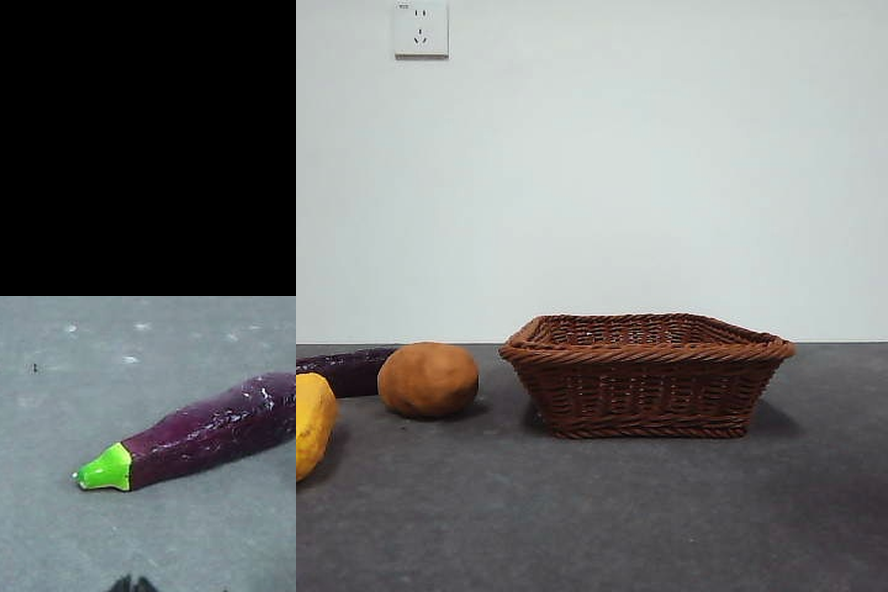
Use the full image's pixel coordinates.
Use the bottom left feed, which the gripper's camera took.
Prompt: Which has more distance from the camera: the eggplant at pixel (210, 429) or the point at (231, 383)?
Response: the point at (231, 383)

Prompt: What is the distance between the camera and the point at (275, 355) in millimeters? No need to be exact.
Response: 522 mm

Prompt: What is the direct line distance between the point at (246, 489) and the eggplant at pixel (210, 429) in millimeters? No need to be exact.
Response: 40 mm

